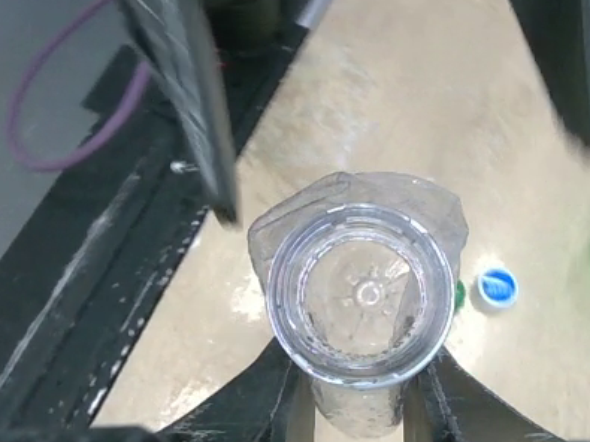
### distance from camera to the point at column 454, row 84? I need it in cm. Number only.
49.1

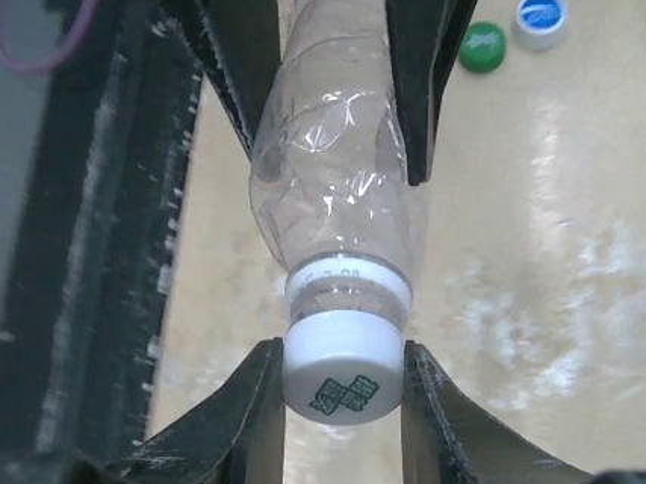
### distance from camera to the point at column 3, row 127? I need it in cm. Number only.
42.9

